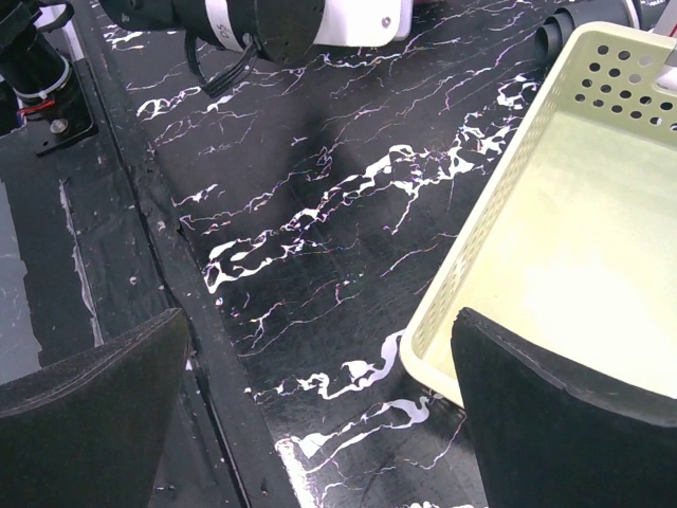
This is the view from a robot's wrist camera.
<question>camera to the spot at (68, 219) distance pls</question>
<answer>43.0 cm</answer>
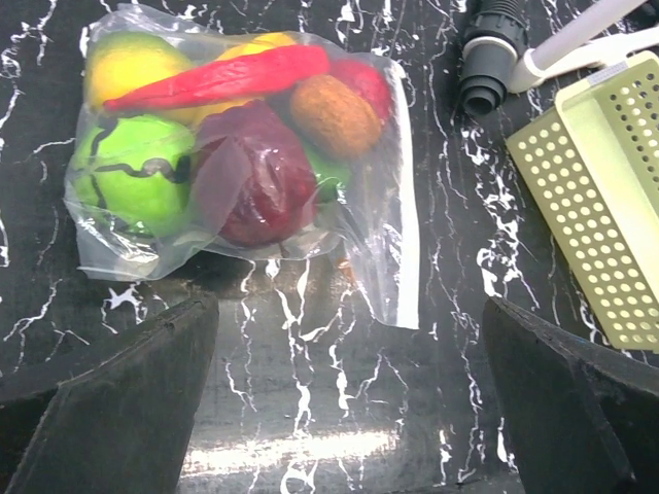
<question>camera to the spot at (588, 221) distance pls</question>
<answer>43.4 cm</answer>
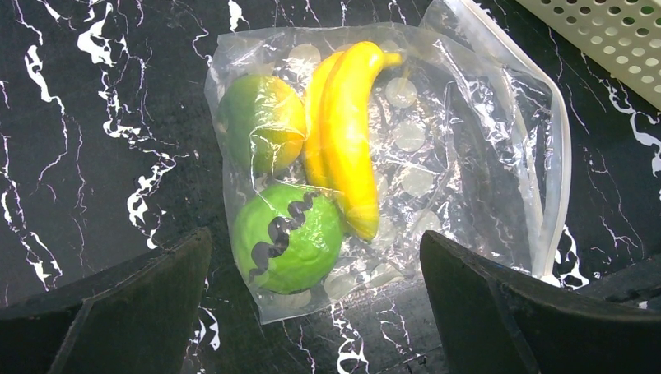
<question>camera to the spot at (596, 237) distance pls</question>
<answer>33.8 cm</answer>
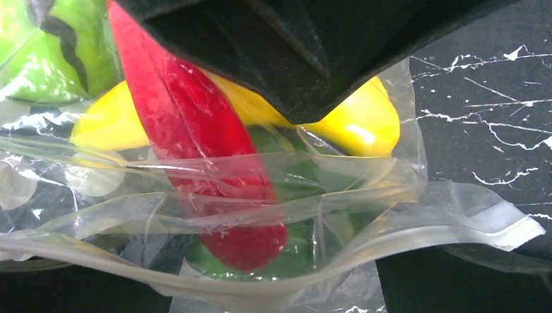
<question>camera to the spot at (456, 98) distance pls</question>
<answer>18.3 cm</answer>
